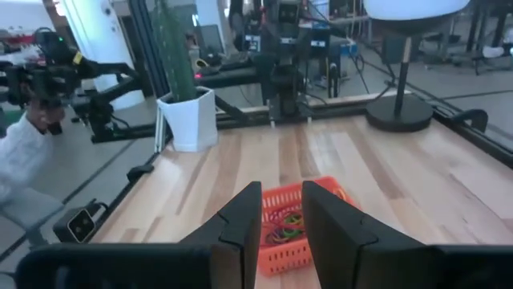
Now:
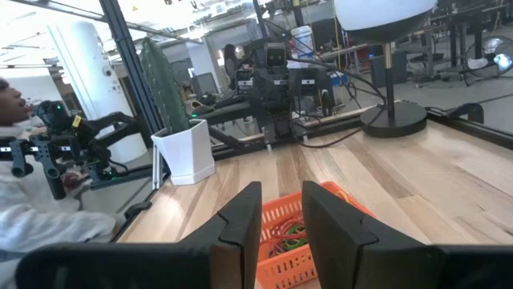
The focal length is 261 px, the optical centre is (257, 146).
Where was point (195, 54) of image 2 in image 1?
[201, 2]
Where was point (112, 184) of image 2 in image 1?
[114, 140]
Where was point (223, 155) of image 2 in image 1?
[226, 125]
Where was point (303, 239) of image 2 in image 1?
[300, 230]
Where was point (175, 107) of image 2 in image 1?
[183, 74]
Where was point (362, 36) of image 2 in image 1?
[385, 27]
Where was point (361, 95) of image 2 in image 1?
[368, 70]
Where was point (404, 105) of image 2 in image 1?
[412, 100]
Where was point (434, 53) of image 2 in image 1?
[452, 34]
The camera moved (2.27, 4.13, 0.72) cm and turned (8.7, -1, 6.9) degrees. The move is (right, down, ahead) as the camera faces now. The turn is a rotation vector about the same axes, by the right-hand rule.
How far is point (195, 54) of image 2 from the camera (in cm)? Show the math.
Match in image 1: (201, 2)
Lens distortion: small
Without the rotation = (201, 2) rotated by (-8.7, 1, -6.9) degrees = (196, 57)
Parallax in y = 57 - 54 = 3 px, too small to triangulate
Depth ~ 434.0 cm
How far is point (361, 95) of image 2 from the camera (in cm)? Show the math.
Match in image 1: (368, 70)
Lens distortion: small
Without the rotation = (368, 70) rotated by (-8.7, 1, -6.9) degrees = (362, 98)
Parallax in y = 98 - 95 = 3 px, too small to triangulate
Depth ~ 329.9 cm
